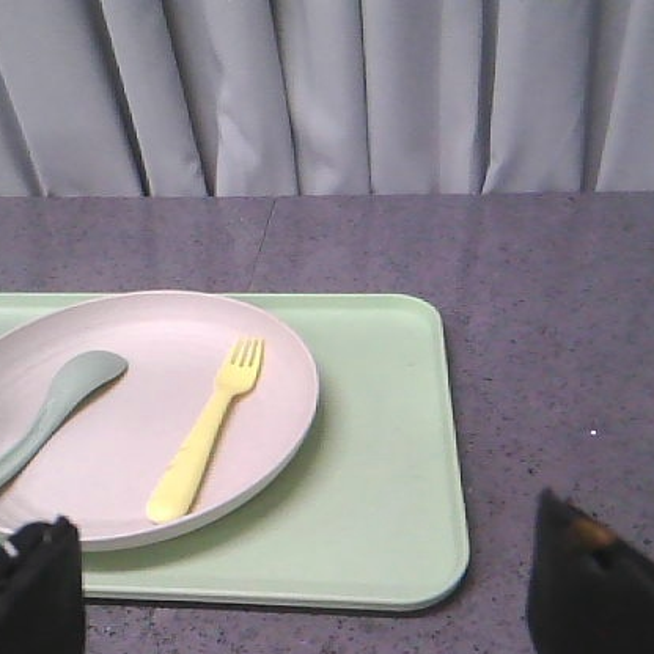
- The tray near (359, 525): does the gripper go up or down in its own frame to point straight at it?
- Down.
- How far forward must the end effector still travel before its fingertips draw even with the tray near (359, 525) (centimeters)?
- Approx. 24.3 cm.
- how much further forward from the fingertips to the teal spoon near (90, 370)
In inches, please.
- Approx. 14.1 in.
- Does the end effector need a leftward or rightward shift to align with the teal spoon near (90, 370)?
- Left.
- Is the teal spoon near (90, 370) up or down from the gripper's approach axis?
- Down.
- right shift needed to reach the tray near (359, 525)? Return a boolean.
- True
